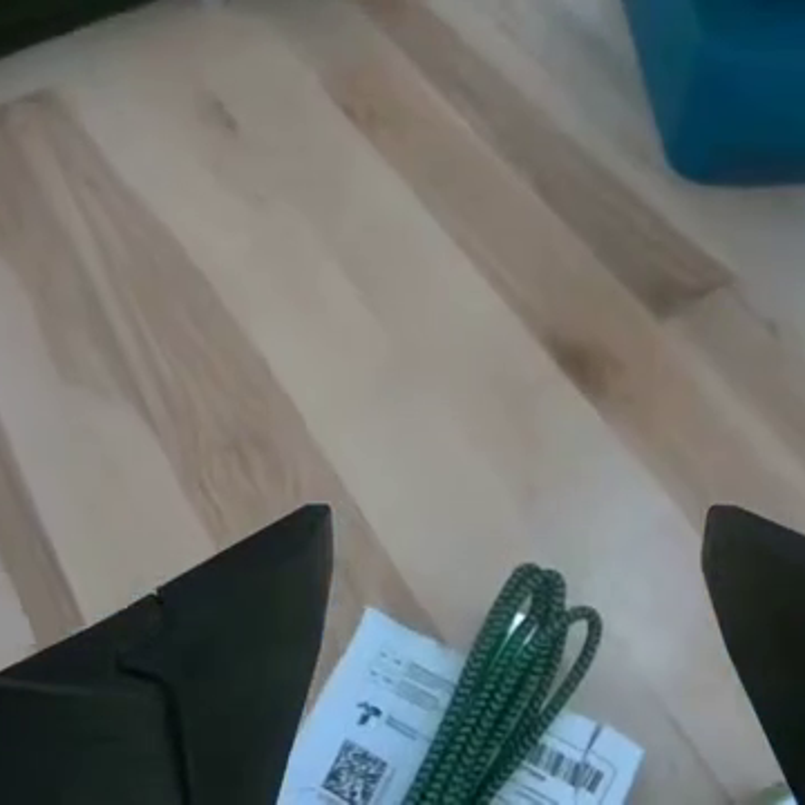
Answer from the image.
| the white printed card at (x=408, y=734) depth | 19.1 cm |
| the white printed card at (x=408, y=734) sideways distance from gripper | left by 2.2 cm |
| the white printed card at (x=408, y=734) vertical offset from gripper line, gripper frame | down by 9.3 cm |
